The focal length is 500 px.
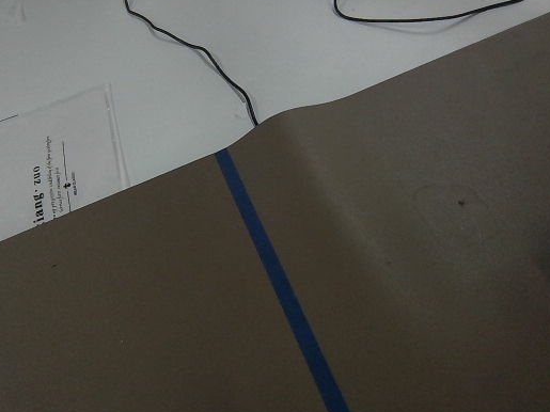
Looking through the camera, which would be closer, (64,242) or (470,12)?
(64,242)

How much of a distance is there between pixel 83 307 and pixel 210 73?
0.342m

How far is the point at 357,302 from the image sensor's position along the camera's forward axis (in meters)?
0.284

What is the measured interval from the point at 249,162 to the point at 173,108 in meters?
0.229

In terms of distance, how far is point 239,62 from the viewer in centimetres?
57.1

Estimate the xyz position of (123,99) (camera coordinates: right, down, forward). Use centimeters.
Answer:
(-17.4, -12.2, 56.6)

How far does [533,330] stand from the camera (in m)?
0.261

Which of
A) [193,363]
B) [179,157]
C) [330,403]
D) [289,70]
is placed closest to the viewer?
[330,403]

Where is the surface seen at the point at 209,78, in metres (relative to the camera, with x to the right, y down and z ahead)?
(-0.074, -0.145, 0.564)

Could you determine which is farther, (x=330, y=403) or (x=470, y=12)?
(x=470, y=12)

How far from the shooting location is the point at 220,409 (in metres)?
0.263

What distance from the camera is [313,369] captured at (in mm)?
266

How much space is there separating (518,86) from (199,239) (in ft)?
0.800

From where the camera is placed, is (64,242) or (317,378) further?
(64,242)

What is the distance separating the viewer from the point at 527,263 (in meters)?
0.282

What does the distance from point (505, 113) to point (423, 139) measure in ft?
0.189

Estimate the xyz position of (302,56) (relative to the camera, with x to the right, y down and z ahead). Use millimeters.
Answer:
(31, -168, 561)

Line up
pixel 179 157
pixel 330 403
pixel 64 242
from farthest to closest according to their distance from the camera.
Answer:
pixel 179 157 > pixel 64 242 > pixel 330 403

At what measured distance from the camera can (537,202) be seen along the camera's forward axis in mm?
302

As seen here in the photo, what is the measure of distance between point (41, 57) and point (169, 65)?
186mm

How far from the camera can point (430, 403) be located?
0.816 ft

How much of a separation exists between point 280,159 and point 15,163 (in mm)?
342

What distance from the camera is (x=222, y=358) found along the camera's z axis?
0.278 meters
